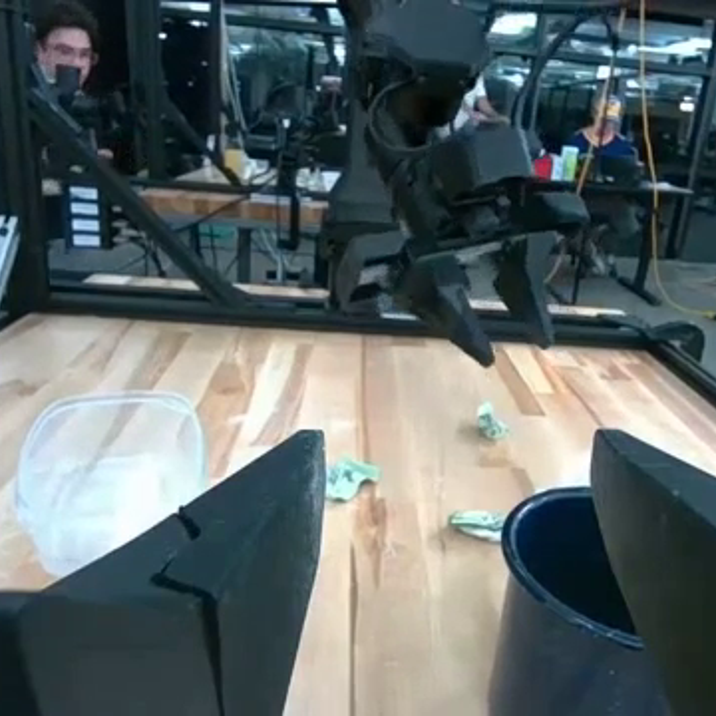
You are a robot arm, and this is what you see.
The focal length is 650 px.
Q: Is the black mug @ x=571, y=663 positioned less than 20 cm from the arm's fingertips? Return a boolean.
A: true
